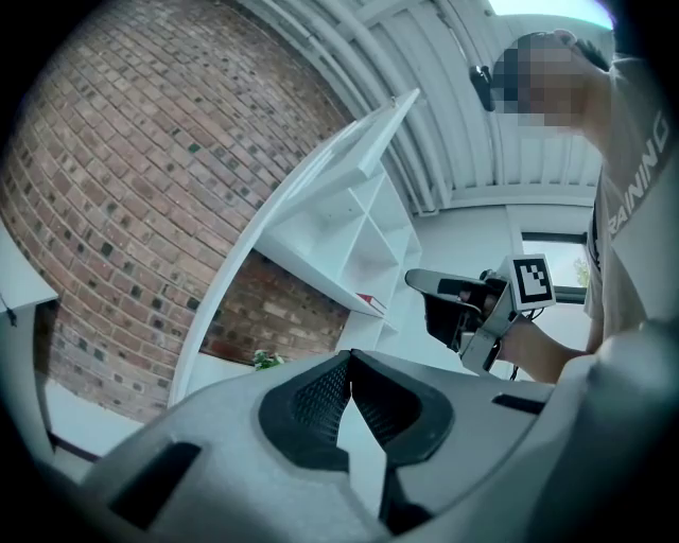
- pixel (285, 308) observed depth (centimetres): 71.6
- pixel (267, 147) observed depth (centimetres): 58.3
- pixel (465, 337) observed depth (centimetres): 16.0
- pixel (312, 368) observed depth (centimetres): 8.0
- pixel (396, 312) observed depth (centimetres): 103.0
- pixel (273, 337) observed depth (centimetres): 67.2
